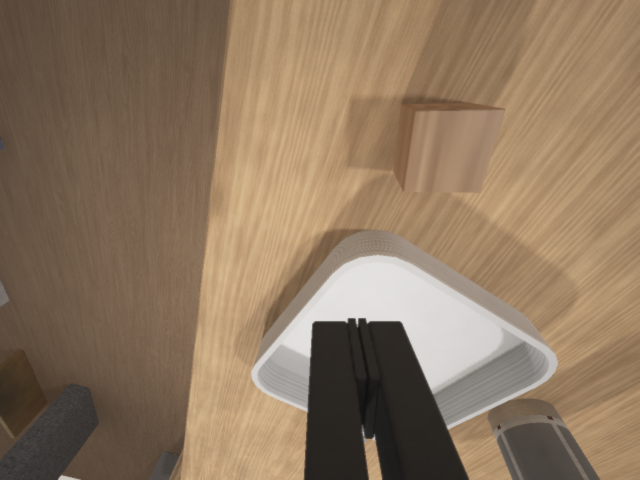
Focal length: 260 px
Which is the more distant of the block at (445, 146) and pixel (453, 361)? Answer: pixel (453, 361)
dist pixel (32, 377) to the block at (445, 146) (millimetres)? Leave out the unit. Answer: 2942
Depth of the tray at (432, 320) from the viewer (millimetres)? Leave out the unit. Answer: 213
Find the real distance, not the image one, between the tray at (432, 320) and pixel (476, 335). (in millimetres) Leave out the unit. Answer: 40
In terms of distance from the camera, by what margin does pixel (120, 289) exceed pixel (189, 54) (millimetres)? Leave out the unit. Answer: 561
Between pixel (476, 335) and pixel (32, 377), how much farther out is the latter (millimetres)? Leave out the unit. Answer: 1674
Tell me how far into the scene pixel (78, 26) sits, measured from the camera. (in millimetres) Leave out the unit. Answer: 794
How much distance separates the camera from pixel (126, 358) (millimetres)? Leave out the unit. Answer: 1688
